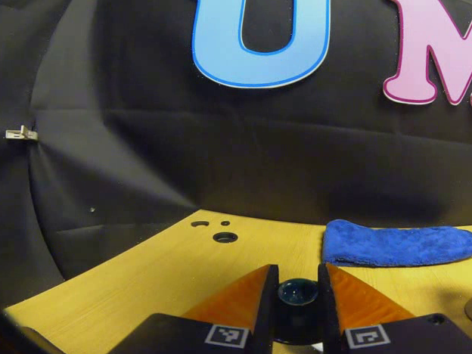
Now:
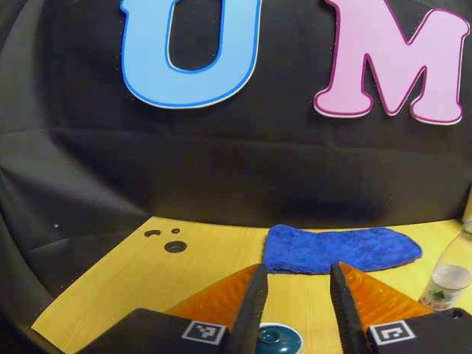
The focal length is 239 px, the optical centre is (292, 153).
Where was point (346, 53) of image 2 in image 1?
[411, 44]
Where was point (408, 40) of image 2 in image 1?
[463, 35]
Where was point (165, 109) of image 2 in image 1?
[236, 88]
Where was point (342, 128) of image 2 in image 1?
[408, 116]
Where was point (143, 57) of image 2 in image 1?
[215, 39]
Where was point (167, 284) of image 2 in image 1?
[213, 272]
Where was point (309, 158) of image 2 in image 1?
[377, 146]
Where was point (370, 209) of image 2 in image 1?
[431, 205]
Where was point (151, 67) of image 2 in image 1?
[223, 48]
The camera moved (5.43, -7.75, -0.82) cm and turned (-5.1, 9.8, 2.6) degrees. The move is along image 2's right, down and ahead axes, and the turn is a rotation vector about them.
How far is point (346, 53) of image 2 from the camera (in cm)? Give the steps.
Same point in image 1: (411, 44)
Lens distortion: too large to triangulate
Depth ≈ 41.4 cm
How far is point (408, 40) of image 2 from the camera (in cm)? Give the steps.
Same point in image 1: (463, 35)
Lens distortion: too large to triangulate
Depth ≈ 39.9 cm
